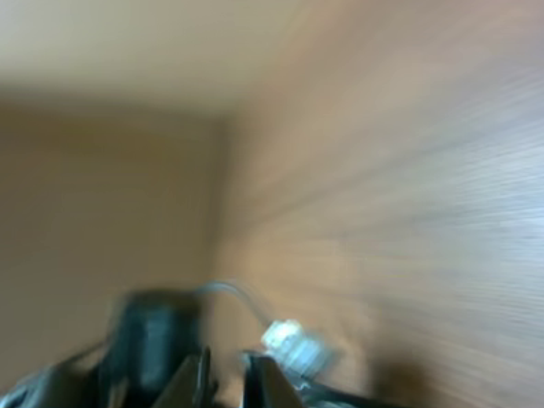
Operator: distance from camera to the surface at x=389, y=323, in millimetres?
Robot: 333 mm.
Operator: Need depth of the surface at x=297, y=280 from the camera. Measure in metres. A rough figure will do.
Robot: 0.51 m.
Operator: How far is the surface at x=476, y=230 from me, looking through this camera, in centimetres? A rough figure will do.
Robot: 27 cm.
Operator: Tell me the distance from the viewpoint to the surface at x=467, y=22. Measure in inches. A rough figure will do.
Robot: 12 in.
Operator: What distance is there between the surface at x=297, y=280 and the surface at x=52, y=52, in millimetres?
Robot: 588 mm.
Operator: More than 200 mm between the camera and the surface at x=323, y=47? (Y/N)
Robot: Y.
